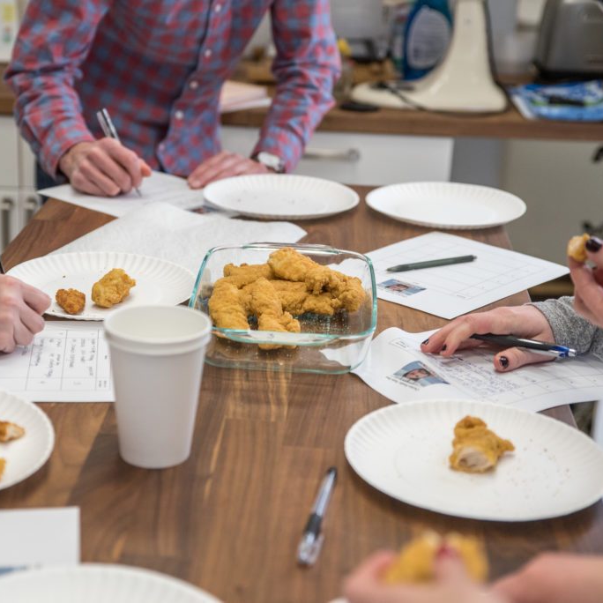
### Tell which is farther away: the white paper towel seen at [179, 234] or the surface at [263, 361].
white paper towel seen at [179, 234]

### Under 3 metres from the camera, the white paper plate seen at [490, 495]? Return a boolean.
true

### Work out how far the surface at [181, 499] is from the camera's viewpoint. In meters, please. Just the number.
1.14

